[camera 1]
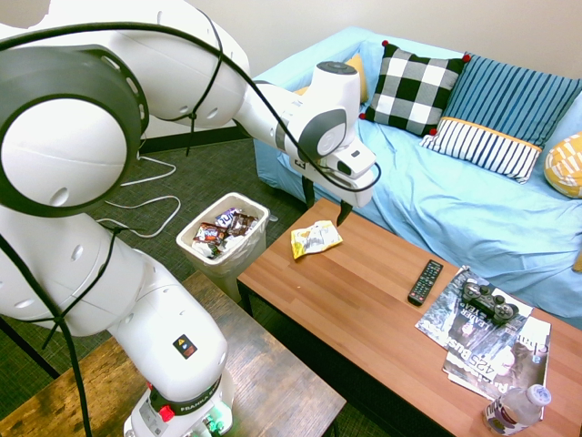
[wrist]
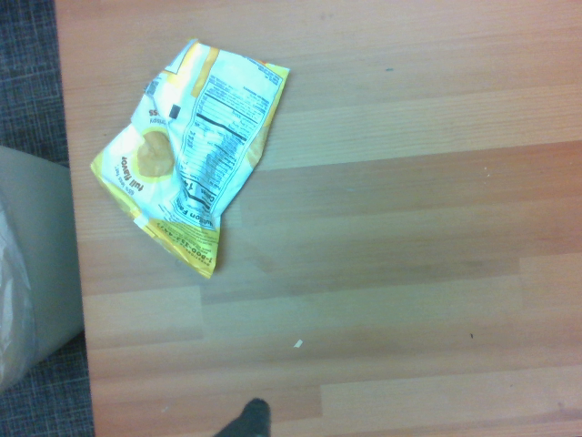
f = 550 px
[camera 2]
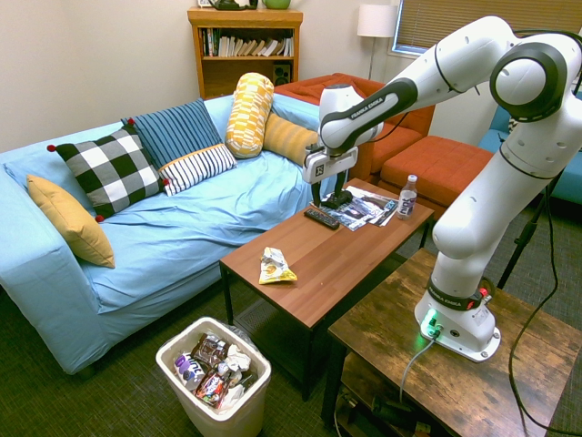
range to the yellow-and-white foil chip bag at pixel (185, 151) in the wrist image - 38.8 cm
